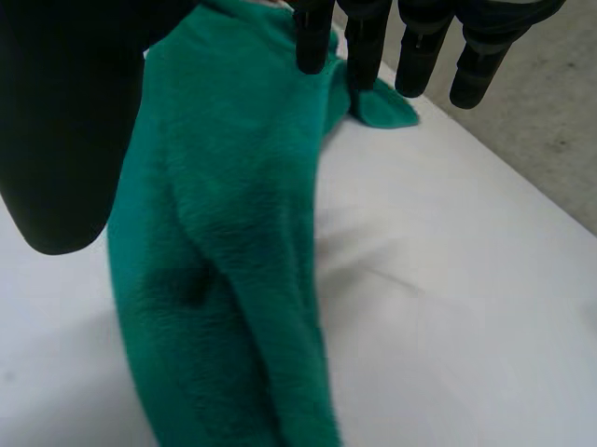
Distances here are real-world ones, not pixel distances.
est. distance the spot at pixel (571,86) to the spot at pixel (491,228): 34.9 centimeters
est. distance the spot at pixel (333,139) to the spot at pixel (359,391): 25.7 centimeters
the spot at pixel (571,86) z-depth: 57.0 centimeters
